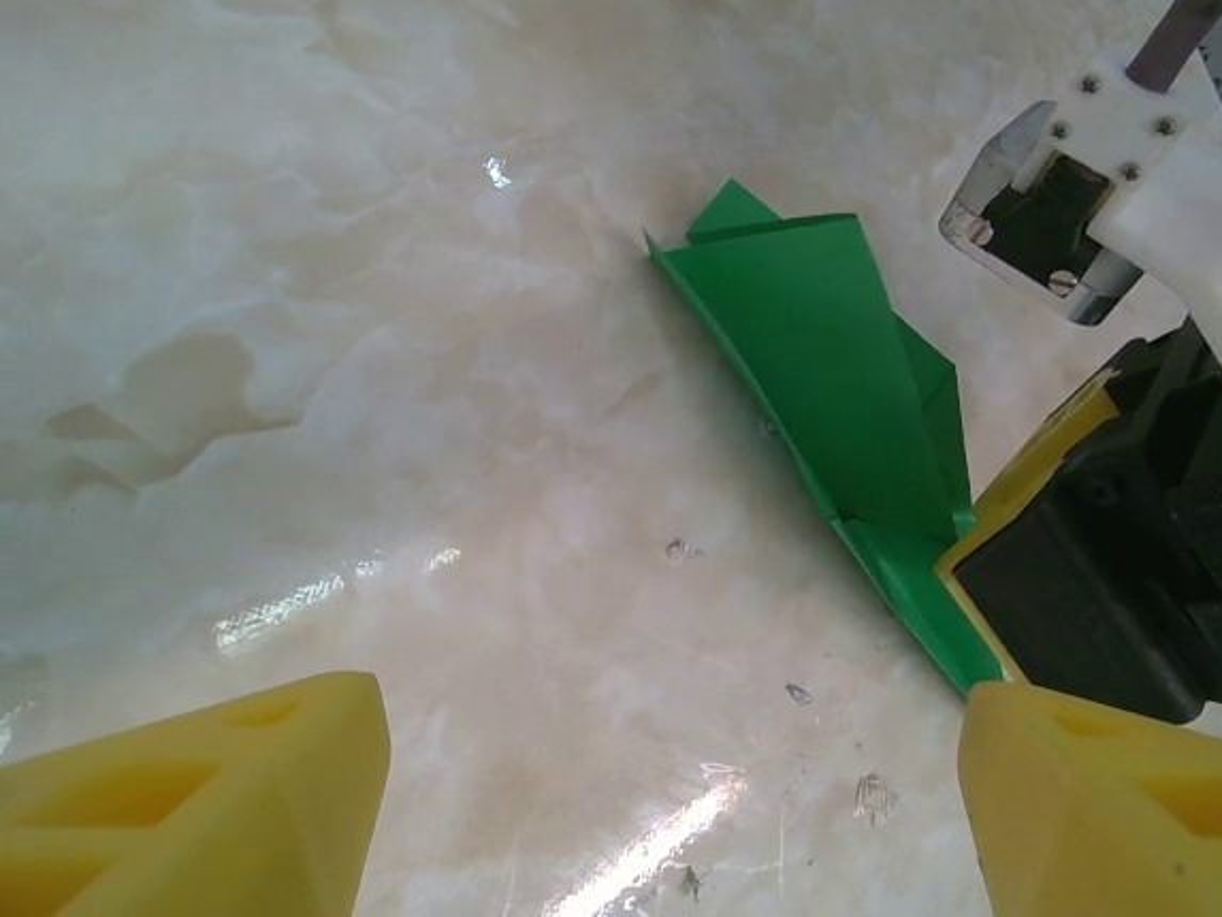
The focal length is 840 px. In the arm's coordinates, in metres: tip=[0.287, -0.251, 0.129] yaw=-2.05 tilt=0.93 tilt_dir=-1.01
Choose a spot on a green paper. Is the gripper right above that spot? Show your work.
Green paper: pixel (856, 389)
Going straight down, the gripper lands at: (380, 695)
Error right in the picture: about 0.104 m
Error up in the picture: about 0.079 m
Picture right, in the arm's axes = (cos(yaw), sin(yaw)) = (cos(-2.05), sin(-2.05)) = (-0.461, -0.887)
Picture up, in the arm's axes = (-sin(yaw), cos(yaw)) = (0.887, -0.461)
Move = error right * picture right + error up * picture up = 0.104 * (-0.461, -0.887) + 0.079 * (0.887, -0.461) = (0.022, -0.129) m
Goal = tip + move = (0.287, -0.251) + (0.022, -0.129) = (0.309, -0.380) m
Length of the move = sqrt(0.022^2 + (-0.129)^2) = 0.131 m
Lined up (within 0.02 m)? 0.131 >= 0.02, so no
